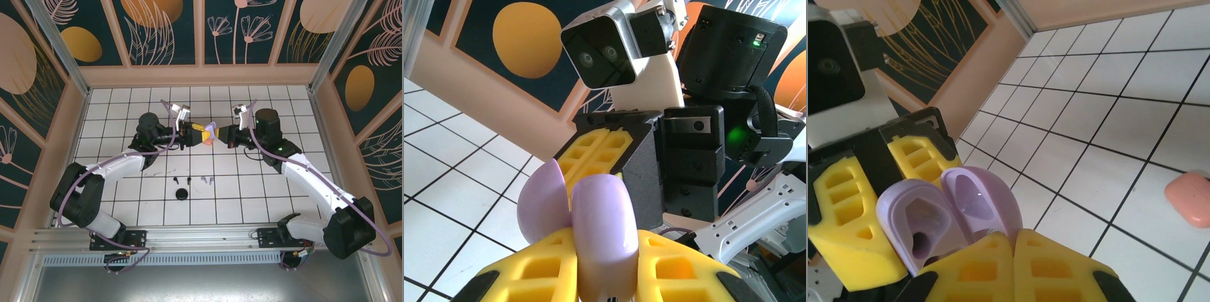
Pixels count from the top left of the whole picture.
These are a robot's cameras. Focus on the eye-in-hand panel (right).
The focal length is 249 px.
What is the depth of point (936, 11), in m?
0.663
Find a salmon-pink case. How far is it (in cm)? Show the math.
Location: (1190, 198)
Opposite edges: (1186, 172), (1186, 220)
Size in pixels = 220 - 172 = 48 px
Actual size ≈ 5.5 cm
Depth = focal length × actual size / size in pixels = 249 × 5.5 / 48 = 28.5 cm
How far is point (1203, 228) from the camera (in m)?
0.263
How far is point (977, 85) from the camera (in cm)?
78.2
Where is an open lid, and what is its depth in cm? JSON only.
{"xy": [981, 198], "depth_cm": 8.9}
